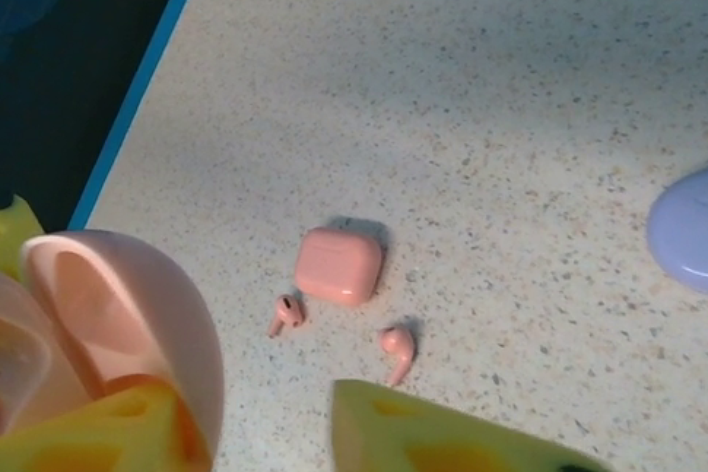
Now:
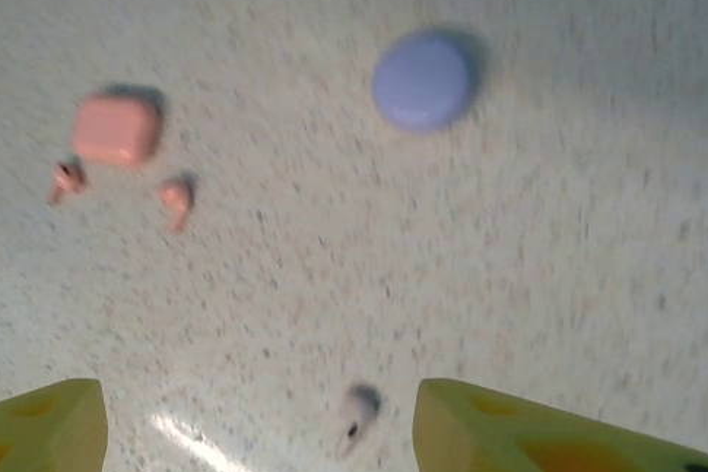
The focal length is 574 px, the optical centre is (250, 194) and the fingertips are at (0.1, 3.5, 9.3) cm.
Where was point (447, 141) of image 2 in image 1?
out of view
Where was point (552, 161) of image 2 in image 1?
out of view
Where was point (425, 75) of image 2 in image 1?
out of view
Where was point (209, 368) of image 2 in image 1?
out of view
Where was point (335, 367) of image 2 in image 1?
out of view
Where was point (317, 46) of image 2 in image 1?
[570, 181]
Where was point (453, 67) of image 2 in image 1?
out of view
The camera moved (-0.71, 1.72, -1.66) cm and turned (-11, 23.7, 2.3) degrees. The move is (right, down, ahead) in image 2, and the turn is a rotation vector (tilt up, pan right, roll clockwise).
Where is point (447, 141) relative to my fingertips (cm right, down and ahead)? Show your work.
Match in image 1: out of view, so can't triangulate
Depth by eye ≈ 28.4 cm
Right of the camera = (x − centre x) × depth ÷ focal length = (447 − 250) × 28.4 ÷ 574 = 9.7 cm
Down from the camera = (y − centre y) × depth ÷ focal length = (141 − 194) × 28.4 ÷ 574 = -2.6 cm
Offset = (right, down, depth) − fingertips = (9.7, -2.6, 28.4) − (0.1, 3.5, 9.3) = (9.6, -6.1, 19.1) cm
Is that point where the fingertips would close? no
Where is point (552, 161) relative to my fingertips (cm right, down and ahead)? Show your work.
Match in image 1: out of view, so can't triangulate
Depth by eye ≈ 26.2 cm
Right of the camera = (x − centre x) × depth ÷ focal length = (552 − 250) × 26.2 ÷ 574 = 13.8 cm
Down from the camera = (y − centre y) × depth ÷ focal length = (161 − 194) × 26.2 ÷ 574 = -1.5 cm
Offset = (right, down, depth) − fingertips = (13.8, -1.5, 26.2) − (0.1, 3.5, 9.3) = (13.7, -5.0, 16.9) cm
Is that point where the fingertips would close? no
